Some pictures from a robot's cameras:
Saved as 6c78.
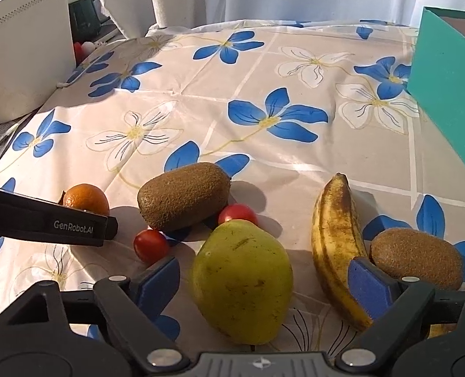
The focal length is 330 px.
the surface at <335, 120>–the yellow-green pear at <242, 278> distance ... 8.6 inches
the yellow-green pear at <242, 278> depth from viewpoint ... 6.4 inches
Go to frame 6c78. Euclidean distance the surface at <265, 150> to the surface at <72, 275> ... 7.9 inches
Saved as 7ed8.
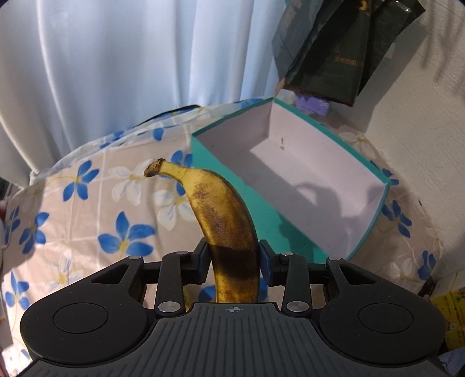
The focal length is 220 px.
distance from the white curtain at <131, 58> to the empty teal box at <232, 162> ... 13.2 inches
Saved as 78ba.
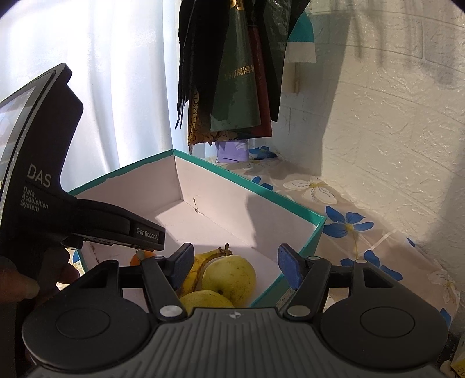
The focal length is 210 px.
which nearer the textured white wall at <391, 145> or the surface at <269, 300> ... the surface at <269, 300>
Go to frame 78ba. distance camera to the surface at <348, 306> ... 2.1 inches
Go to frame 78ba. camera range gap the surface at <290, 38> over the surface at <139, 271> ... 7.9 inches
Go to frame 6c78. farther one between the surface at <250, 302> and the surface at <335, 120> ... the surface at <335, 120>
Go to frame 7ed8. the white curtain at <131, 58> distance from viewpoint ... 14.9 inches
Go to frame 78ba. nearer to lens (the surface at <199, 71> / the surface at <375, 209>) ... the surface at <199, 71>
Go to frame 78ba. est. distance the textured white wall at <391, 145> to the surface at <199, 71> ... 13.3 inches
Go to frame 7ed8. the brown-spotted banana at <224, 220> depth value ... 4.8 inches
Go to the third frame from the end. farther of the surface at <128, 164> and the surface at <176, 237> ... the surface at <128, 164>
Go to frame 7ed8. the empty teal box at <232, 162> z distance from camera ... 17.2 inches
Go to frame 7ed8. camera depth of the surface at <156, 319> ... 2.2 inches
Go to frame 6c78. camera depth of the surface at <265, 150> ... 11.8 inches
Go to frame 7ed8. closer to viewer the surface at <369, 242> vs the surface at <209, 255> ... the surface at <209, 255>
